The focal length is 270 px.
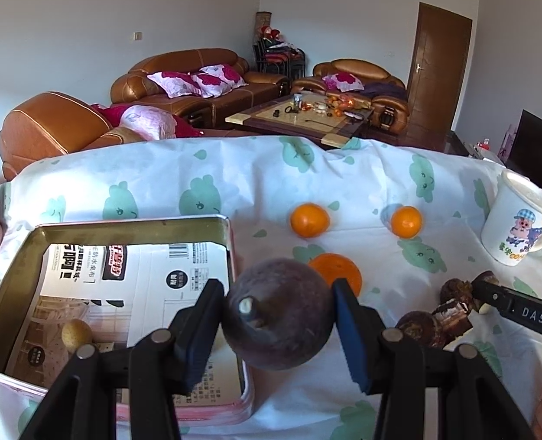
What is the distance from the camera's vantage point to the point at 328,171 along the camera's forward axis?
0.919 ft

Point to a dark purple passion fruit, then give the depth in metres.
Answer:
(280, 314), 0.091 metres

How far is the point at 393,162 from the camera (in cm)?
30.5

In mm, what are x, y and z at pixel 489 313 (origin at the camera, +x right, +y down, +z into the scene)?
(215, 93, 184)

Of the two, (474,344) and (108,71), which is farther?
(108,71)

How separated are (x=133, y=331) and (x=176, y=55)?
9.731 feet

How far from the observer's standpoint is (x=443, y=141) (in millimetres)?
3293

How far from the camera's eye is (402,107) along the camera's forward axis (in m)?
2.765

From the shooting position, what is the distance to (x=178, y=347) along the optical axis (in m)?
0.072

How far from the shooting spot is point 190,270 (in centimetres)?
21.9

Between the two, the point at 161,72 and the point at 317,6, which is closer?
the point at 161,72

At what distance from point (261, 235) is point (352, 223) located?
10.5 cm

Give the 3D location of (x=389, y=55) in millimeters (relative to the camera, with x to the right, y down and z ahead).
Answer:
(1809, -2540, 3208)

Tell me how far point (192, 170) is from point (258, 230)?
0.312 feet

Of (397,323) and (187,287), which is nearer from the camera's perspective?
(397,323)

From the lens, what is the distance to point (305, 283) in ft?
0.327

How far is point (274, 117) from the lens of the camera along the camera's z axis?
1.631 metres

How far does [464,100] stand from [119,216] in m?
4.603
